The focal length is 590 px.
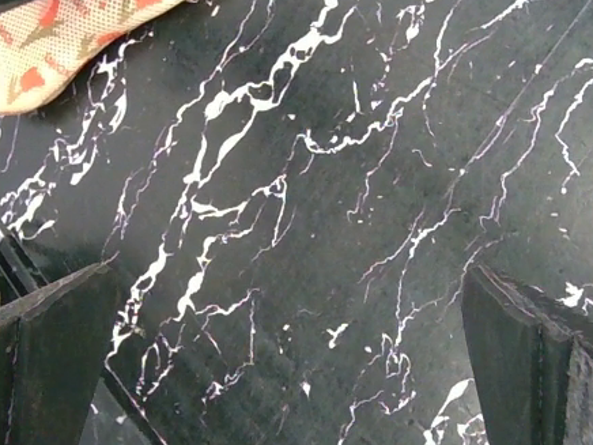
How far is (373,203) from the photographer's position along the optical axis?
1.007 feet

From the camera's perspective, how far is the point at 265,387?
332 mm

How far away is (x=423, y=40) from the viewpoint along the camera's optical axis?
0.300 m

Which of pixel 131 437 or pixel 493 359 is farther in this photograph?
pixel 131 437

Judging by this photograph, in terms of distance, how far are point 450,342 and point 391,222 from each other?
0.066 meters

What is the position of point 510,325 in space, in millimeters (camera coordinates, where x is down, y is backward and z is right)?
(20, -115, 42)

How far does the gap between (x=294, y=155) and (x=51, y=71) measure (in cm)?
20.6

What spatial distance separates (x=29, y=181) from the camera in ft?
1.520

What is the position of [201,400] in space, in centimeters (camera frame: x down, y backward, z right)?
(10.6, -35.4, -5.6)

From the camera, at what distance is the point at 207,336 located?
35.7cm

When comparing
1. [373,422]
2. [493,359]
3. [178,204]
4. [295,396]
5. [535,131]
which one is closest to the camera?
[493,359]

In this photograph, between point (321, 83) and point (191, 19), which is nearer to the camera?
point (321, 83)

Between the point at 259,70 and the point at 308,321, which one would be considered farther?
the point at 259,70

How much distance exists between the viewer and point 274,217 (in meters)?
0.339

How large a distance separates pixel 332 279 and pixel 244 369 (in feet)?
0.251

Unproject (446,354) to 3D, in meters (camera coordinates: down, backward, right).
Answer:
(0.063, -0.280, 0.072)

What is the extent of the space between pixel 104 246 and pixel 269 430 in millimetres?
175

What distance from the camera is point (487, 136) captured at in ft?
0.912

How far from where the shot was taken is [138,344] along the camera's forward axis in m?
0.386

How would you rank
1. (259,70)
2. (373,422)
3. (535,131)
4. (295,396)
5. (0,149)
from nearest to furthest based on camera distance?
(535,131) < (373,422) < (295,396) < (259,70) < (0,149)

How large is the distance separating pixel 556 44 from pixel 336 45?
4.62 inches

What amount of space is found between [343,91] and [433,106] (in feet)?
0.175

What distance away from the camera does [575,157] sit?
0.256 m
